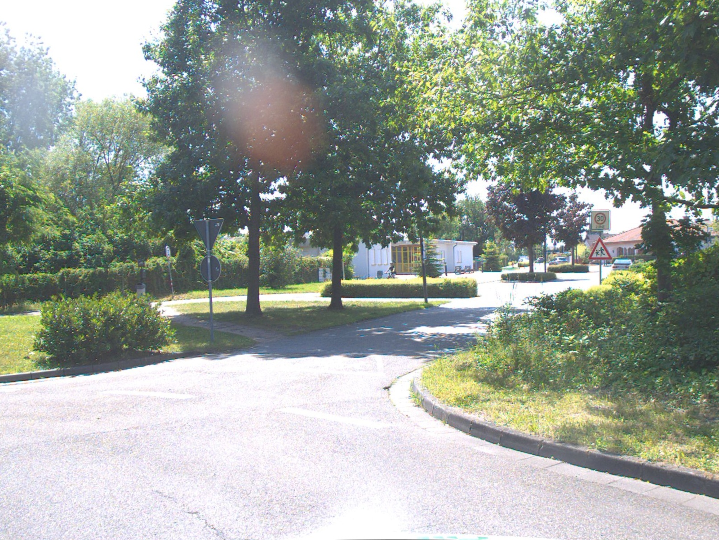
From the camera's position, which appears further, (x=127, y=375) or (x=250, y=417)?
(x=127, y=375)

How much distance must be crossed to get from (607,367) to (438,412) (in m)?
2.19

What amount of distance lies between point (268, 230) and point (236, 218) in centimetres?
550

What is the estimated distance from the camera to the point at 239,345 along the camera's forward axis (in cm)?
1627

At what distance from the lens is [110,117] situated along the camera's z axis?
4304 cm

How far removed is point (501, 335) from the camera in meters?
11.4

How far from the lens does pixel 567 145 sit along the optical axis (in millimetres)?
14428

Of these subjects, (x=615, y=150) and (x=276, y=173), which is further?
(x=276, y=173)

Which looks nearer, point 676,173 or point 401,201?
point 676,173

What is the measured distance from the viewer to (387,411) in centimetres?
833

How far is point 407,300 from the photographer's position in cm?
3041

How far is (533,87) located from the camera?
11.1 metres

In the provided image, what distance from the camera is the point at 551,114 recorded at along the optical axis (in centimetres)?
1548

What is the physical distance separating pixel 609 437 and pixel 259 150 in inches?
599

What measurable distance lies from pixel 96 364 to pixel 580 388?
27.8ft

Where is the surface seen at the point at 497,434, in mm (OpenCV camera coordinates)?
(1325, 1505, 6936)

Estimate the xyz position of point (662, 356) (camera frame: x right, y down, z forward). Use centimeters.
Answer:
(369, 100, 869)

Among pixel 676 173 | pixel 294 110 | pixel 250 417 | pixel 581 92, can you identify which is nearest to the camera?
pixel 250 417

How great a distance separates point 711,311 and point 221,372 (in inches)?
284

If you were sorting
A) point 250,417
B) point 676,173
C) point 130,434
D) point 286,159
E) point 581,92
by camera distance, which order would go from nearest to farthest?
point 130,434 → point 250,417 → point 676,173 → point 581,92 → point 286,159

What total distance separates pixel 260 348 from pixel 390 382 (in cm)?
608

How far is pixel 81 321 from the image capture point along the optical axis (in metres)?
12.5

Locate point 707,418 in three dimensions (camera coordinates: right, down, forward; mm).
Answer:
(3286, 1333, 6712)
